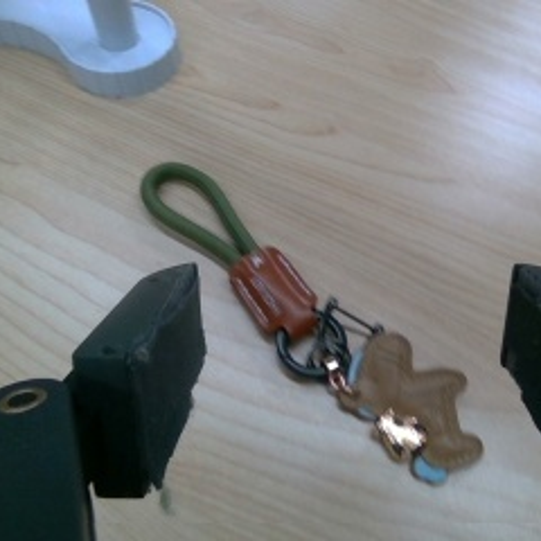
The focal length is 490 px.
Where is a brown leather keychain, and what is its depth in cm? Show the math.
Pixel: (397, 397)
Edges: (145, 176), (477, 458)
Span in pixels = √((477 - 145)² + (458 - 176)²) = 436 px
Actual span ≈ 17.9 cm
Distance from the camera = focal length · actual span / span in pixels = 490 · 17.9 / 436 = 20.1 cm
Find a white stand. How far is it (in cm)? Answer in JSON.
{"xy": [111, 39], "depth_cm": 24.2}
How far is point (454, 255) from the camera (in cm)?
22.2
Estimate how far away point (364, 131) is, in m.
0.25
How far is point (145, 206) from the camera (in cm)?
21.6
